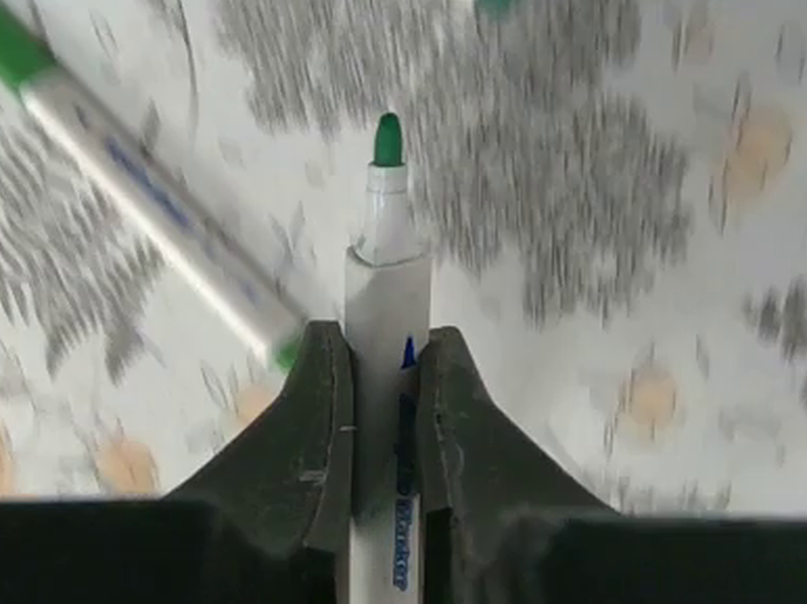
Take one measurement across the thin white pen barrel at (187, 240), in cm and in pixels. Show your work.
Physical size ≈ 8.8 cm
Endpoints: (34, 79), (285, 342)
Apparent size = √((285 - 34)² + (342 - 79)²) = 364 px
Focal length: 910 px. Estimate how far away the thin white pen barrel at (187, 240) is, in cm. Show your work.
Distance from the camera = focal length × physical size / apparent size = 910 × 8.8 / 364 = 22.0 cm
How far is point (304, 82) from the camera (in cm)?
20.8
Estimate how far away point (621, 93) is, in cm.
19.0
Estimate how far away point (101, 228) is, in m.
0.229
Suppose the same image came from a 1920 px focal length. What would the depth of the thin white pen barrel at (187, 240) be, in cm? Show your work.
Distance from the camera = focal length × physical size / apparent size = 1920 × 8.8 / 364 = 46.4 cm
